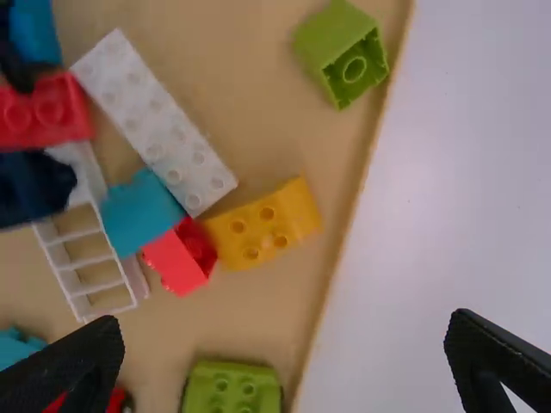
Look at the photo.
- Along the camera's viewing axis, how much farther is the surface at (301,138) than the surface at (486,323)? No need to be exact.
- My estimate is 105 mm.
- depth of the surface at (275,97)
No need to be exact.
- Approximately 181 mm.
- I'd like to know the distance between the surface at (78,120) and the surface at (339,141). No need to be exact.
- Close to 134 mm.
